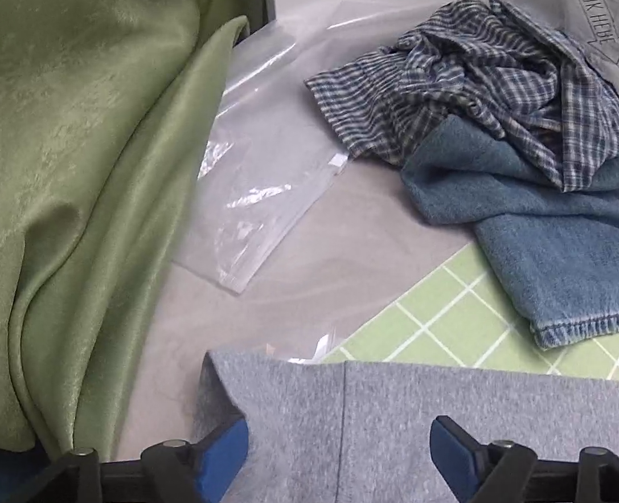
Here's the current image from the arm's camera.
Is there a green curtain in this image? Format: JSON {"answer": true}
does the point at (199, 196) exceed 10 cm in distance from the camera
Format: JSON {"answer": true}
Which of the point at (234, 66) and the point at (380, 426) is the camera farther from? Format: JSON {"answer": "point at (234, 66)"}
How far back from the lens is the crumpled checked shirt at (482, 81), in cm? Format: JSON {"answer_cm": 29.8}
